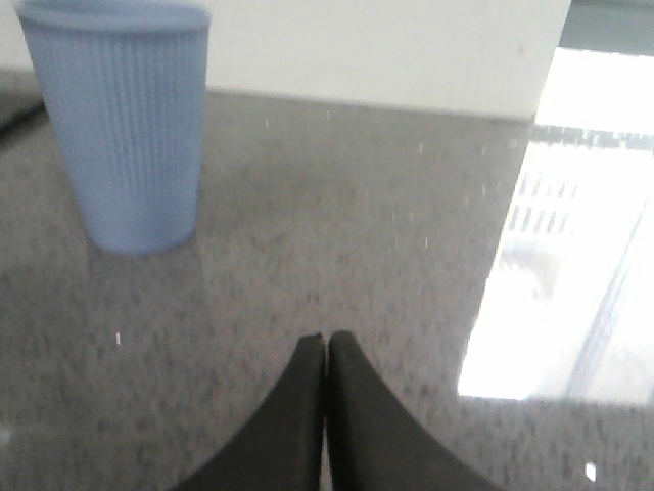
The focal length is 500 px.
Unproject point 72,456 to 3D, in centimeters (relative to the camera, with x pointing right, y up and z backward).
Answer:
(-8.3, -7.1, -16.2)

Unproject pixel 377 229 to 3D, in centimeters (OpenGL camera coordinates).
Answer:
(2.9, 0.3, -31.5)

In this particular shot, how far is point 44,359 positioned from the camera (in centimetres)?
19.5

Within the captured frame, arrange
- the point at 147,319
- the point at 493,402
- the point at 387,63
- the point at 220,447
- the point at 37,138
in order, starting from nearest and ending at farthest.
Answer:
the point at 220,447
the point at 493,402
the point at 147,319
the point at 37,138
the point at 387,63

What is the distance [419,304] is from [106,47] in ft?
0.589

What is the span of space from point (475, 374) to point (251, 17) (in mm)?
421

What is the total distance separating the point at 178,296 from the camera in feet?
0.775

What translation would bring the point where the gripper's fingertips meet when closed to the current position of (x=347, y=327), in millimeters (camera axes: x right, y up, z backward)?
(7, -11, -112)

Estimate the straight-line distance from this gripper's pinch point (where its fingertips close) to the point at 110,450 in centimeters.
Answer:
9.5

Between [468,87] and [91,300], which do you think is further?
[468,87]

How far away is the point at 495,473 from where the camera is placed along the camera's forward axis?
0.564 feet

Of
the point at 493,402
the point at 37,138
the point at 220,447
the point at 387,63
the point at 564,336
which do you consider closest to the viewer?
the point at 220,447

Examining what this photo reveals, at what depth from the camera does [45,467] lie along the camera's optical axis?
0.517ft

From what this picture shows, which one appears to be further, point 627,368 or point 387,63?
point 387,63

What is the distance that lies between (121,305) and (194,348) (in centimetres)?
4.5

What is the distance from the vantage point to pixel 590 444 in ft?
0.615

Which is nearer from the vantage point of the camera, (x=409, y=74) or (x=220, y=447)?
(x=220, y=447)

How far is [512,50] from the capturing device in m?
0.519

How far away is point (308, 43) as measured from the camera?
20.21 inches

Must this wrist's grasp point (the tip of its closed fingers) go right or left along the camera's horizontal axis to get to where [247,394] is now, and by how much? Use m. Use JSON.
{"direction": "left", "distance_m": 0.032}

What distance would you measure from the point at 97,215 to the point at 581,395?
0.778ft

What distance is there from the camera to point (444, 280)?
0.271 metres

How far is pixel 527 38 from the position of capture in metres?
0.513

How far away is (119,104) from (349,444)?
0.190m

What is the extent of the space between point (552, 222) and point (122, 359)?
0.288m

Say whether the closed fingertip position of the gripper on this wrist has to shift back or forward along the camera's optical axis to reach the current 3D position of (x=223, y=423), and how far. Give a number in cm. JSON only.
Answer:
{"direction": "forward", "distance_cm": 6.1}

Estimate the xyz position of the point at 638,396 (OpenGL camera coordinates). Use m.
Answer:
(0.129, -0.068, -0.212)
